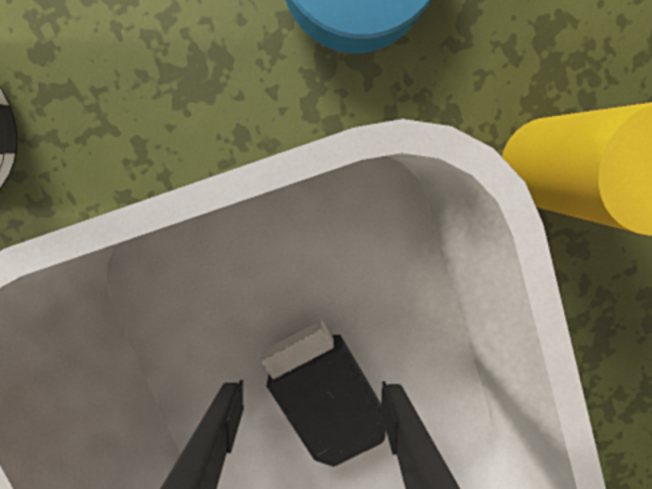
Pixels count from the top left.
Distance between the cylinder located at x=627, y=164 and the bin located at x=234, y=283 please
A) 11.7 cm B) 6.2 cm
=> A)
From this vantage point, how far off is the bin located at x=234, y=283?
A) 3.4 cm B) 14.9 cm C) 7.1 cm
=> B)
Assess if the cylinder located at x=627, y=164 is at a larger distance from the camera than the surface at x=484, y=9.
A) Yes B) No
=> B)
I'd like to know the distance between the plug located at x=324, y=395 and the surface at x=191, y=76.
A) 21.5 cm B) 11.5 cm
=> B)
Roughly how far is the surface at x=554, y=55 from the surface at x=484, y=9 in the actual scene?
A) 1.6 cm B) 2.7 cm C) 4.6 cm D) 7.7 cm
=> B)
What's the length of the vector from the surface at x=222, y=51 to the surface at x=167, y=19? [centimeters]
=> 2.0 cm.
